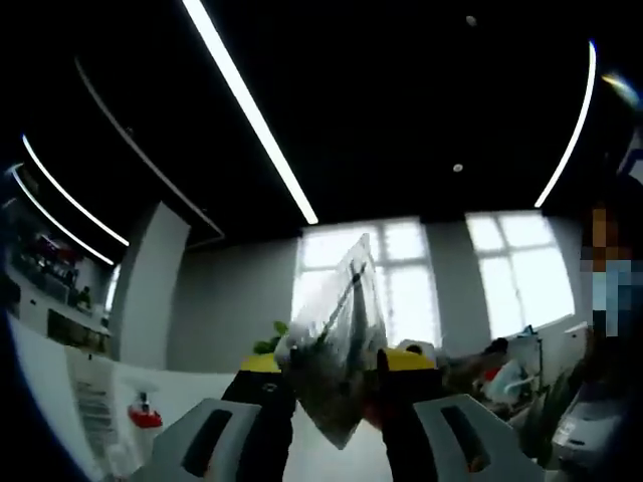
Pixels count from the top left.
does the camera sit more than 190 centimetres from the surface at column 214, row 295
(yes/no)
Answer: yes
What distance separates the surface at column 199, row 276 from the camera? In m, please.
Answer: Estimated at 3.057 metres.
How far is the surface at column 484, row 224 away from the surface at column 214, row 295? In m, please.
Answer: Roughly 4.090 metres.
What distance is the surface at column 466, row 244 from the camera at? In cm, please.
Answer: Roughly 239.7 centimetres from the viewpoint.
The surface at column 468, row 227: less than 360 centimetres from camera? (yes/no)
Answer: yes
